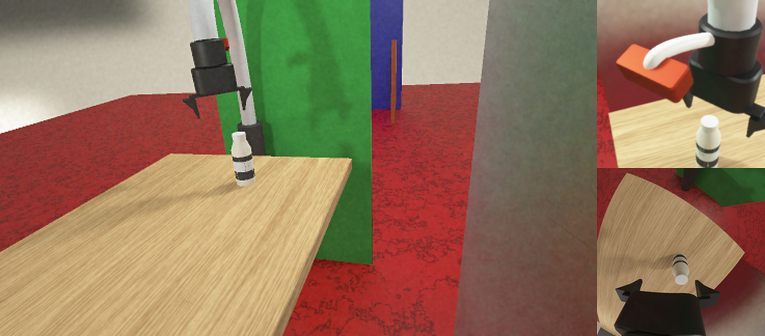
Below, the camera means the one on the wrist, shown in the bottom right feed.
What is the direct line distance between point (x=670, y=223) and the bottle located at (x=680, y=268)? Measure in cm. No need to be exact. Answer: Roughly 14 centimetres.
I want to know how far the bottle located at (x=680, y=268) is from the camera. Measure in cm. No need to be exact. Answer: The bottle located at (x=680, y=268) sits about 22 centimetres away.
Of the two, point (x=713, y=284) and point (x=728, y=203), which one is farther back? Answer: The more distant is point (x=728, y=203).
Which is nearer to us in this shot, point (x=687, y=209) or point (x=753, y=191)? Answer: Point (x=687, y=209) is the nearer one.
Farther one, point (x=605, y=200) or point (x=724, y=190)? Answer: I'd go with point (x=605, y=200).
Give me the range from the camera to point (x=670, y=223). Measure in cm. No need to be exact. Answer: 28 centimetres or so.
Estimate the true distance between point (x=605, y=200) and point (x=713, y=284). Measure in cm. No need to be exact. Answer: It's about 130 centimetres.
